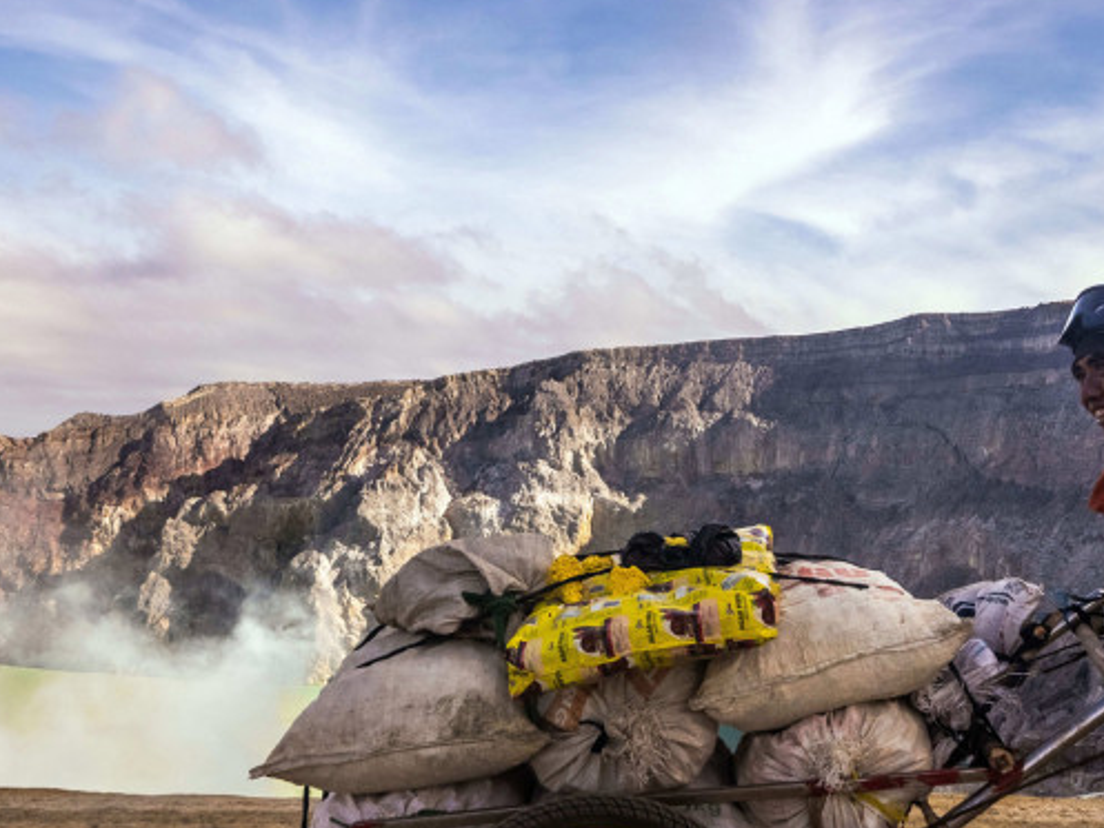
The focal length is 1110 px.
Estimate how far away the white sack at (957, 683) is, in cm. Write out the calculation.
Opposite edges: (998, 657), (930, 724)
True size ≈ 27.4 cm
Apparent size = sqrt((998 - 930)^2 + (724 - 657)^2) = 95 px
Depth = focal length * true size / apparent size = 1110 * 27.4 / 95 = 320.1 cm
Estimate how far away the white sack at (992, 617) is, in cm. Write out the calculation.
Opposite edges: (939, 598), (1021, 642)
True size ≈ 27.5 cm
Apparent size = sqrt((1021 - 939)^2 + (642 - 598)^2) = 93 px
Depth = focal length * true size / apparent size = 1110 * 27.5 / 93 = 328.2 cm
